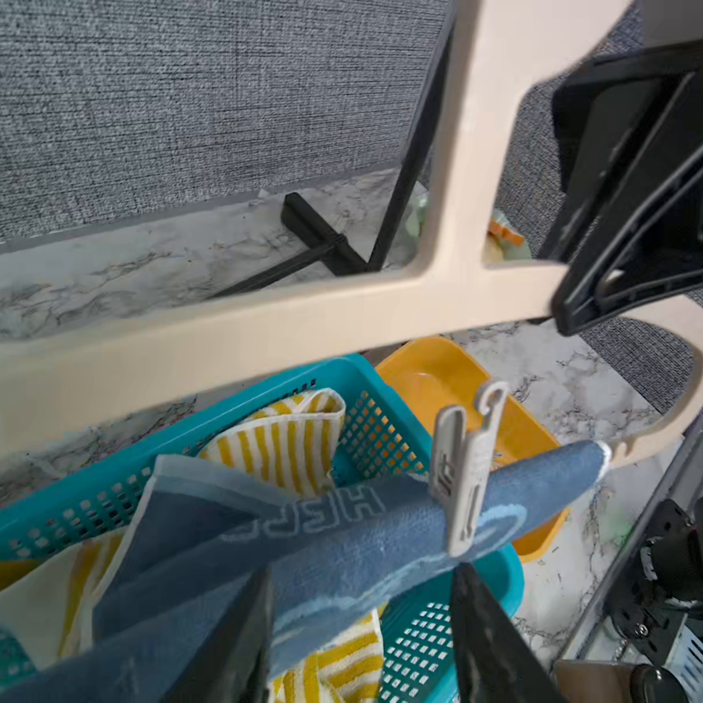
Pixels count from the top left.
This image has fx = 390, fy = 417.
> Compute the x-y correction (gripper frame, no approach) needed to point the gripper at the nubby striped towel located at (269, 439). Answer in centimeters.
Move the gripper 7.5 centimeters to the left and 12.1 centimeters down.
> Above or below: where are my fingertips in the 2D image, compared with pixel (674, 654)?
The fingertips appear above pixel (674, 654) in the 2D image.
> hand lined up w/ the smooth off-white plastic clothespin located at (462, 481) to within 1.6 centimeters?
No
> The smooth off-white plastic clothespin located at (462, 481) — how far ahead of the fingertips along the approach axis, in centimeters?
4.0 centimeters from the fingertips.
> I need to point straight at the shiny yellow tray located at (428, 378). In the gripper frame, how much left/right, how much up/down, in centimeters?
In the gripper's own frame, pointing the fingers straight at the shiny yellow tray located at (428, 378) calls for a shift of 9.6 centimeters to the right and 17.3 centimeters down.
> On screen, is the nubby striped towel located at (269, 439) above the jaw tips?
Yes.
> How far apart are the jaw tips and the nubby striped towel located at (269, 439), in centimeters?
Distance is 25.2 centimeters.
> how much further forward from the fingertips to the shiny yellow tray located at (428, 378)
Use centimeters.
39.5 centimeters ahead.
